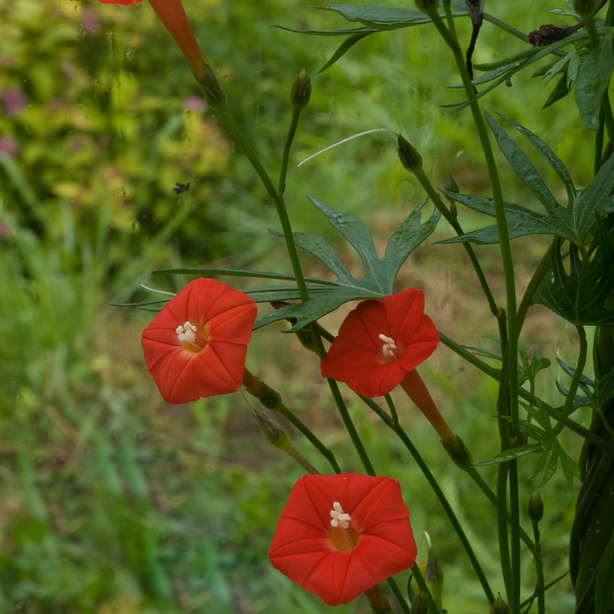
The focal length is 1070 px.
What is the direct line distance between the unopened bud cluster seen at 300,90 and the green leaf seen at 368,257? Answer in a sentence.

Taking depth into account, the unopened bud cluster seen at 300,90 and the green leaf seen at 368,257 are 4 cm apart.

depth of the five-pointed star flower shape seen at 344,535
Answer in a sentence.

The five-pointed star flower shape seen at 344,535 has a depth from the camera of 19 cm.

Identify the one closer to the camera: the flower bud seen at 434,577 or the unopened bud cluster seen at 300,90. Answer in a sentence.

Of the flower bud seen at 434,577 and the unopened bud cluster seen at 300,90, the camera is closer to the unopened bud cluster.

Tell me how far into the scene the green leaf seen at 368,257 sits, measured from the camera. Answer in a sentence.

The green leaf seen at 368,257 sits 21 cm from the camera.

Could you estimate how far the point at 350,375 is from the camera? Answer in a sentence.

In camera coordinates, the point at 350,375 has a depth of 19 cm.

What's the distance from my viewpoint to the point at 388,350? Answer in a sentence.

Judging by eye, the point at 388,350 is 19 cm from the camera.

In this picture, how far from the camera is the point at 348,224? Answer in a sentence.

The distance between the lens and the point at 348,224 is 21 cm.

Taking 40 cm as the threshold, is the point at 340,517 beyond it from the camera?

no

